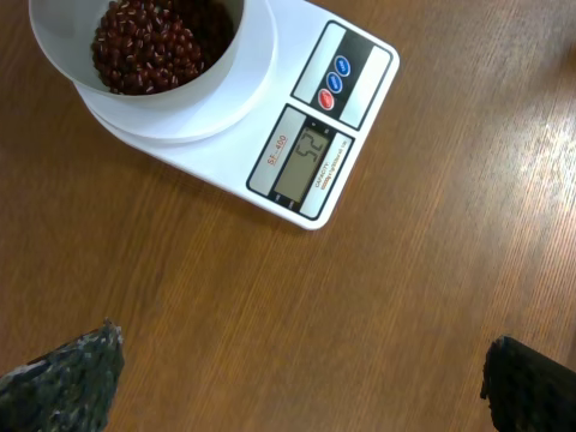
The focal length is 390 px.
the point at (183, 193) depth value: 0.293 m
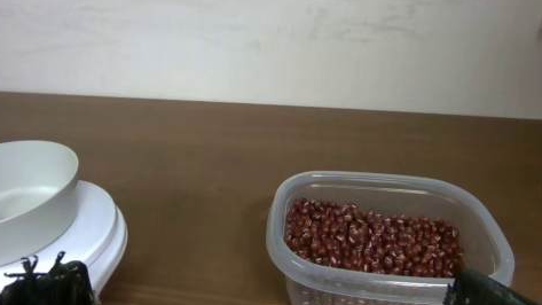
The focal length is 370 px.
the point at (326, 92) depth value: 0.609 m
